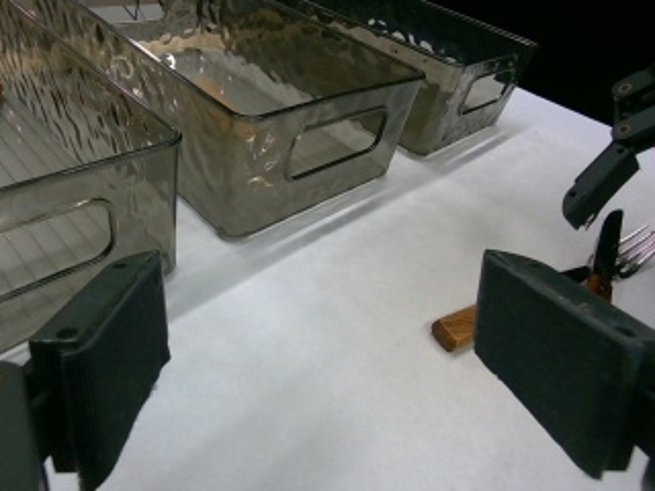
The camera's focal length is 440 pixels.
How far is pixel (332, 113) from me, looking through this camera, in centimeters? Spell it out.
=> Twenty-four centimetres.
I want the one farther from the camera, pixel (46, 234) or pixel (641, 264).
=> Pixel (641, 264).
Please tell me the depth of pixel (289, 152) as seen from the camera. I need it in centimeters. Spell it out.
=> Twenty-three centimetres.
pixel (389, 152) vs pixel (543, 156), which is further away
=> Pixel (543, 156).
